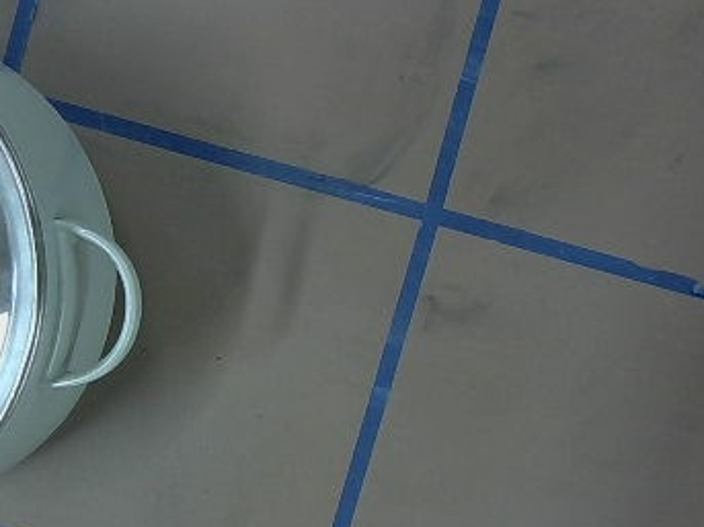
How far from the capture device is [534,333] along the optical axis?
0.529 m

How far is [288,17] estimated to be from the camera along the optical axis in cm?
52.2

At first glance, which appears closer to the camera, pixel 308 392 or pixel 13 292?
pixel 13 292

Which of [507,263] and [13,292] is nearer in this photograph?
[13,292]

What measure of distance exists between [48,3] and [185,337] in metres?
0.197

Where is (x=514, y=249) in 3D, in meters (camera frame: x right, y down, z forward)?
(0.090, -0.008, 0.527)

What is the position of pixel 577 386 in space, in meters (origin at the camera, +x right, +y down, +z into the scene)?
(0.127, 0.069, 0.530)

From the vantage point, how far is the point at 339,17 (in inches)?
20.57

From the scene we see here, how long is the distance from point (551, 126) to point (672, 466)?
0.205 metres

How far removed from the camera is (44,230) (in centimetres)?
40.2

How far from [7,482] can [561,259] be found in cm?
33.4

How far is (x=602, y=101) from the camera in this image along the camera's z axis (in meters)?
0.525

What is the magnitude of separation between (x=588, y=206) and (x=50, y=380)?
0.975 ft

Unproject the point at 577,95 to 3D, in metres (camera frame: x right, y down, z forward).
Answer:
(0.125, -0.093, 0.524)

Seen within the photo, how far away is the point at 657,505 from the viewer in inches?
20.97

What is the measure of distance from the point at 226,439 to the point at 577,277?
0.710ft

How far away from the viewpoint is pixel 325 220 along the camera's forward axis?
52.6 centimetres

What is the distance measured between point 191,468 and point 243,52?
0.233 meters

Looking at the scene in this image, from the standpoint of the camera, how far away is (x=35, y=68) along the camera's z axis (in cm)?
52.3

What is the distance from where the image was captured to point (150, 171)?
525 millimetres
